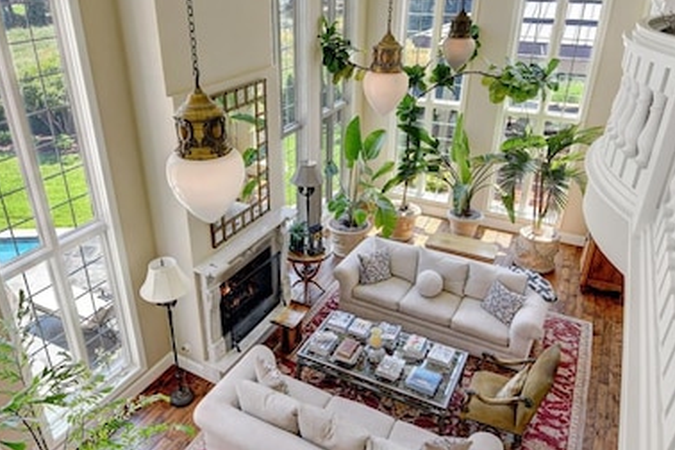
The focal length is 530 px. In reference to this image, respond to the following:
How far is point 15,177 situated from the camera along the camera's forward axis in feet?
12.7

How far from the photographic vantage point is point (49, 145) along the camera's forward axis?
4071 millimetres

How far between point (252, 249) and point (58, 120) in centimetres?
236

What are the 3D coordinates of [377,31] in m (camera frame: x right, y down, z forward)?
(0.60, -3.07, 8.52)

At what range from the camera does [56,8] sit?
385cm

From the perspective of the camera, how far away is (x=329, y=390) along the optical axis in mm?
5586

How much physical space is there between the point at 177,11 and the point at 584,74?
5864 mm

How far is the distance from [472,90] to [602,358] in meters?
4.16

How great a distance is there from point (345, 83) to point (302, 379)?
15.8 feet

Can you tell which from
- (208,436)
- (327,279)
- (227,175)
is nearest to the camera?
(227,175)

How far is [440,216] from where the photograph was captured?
9380 mm

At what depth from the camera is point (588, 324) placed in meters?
6.76

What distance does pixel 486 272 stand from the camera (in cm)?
633

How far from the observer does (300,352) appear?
5417 millimetres

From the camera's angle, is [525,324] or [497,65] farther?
[497,65]

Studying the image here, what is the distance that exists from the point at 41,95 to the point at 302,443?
3.38 metres

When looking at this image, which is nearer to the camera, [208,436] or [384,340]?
[208,436]

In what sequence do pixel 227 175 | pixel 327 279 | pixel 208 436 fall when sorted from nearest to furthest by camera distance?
1. pixel 227 175
2. pixel 208 436
3. pixel 327 279

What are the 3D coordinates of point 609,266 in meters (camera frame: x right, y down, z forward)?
(3.45, 0.55, 7.09)

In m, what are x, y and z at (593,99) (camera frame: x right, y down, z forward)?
(3.48, -1.72, 7.63)

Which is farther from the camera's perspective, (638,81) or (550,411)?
(550,411)

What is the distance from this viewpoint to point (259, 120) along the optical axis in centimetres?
547

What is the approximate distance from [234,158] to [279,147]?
3813 mm
